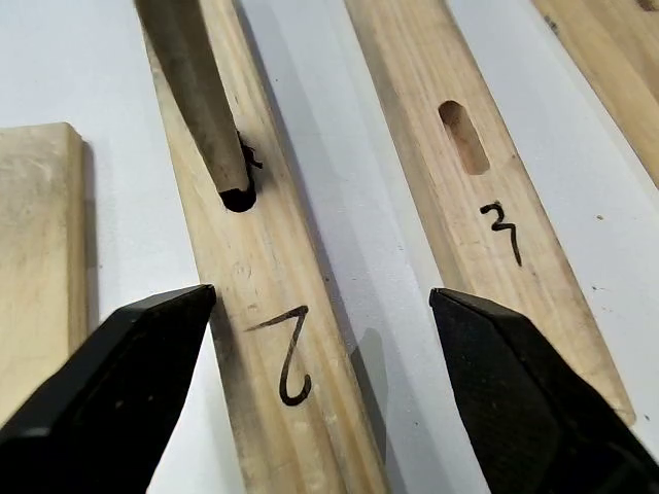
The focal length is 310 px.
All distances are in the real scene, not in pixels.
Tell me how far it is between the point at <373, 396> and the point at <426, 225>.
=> roughly 72 millimeters
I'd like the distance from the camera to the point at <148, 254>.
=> roughly 120 millimeters
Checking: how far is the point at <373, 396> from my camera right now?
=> roughly 117 millimeters
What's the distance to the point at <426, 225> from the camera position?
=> roughly 131 millimeters
